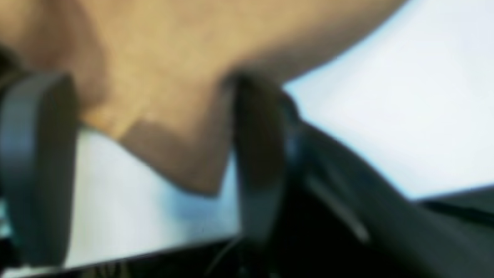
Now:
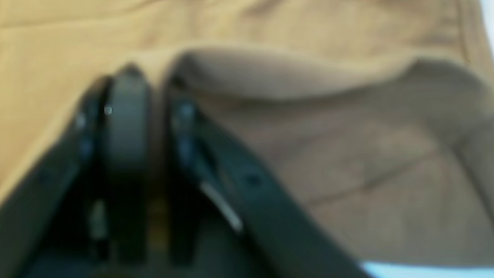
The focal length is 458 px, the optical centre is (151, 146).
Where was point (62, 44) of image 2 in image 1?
out of view
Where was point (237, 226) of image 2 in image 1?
on the gripper
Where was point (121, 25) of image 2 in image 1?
out of view
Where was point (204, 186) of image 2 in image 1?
on the gripper
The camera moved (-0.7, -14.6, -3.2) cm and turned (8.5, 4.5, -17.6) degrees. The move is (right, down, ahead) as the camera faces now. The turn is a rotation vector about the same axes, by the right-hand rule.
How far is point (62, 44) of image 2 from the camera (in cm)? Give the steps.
In image 1: out of view, so can't triangulate
Estimated depth ≈ 24.9 cm
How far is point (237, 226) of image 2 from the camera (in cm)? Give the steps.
In image 1: it moves with the camera, so can't triangulate
Estimated depth ≈ 7.6 cm
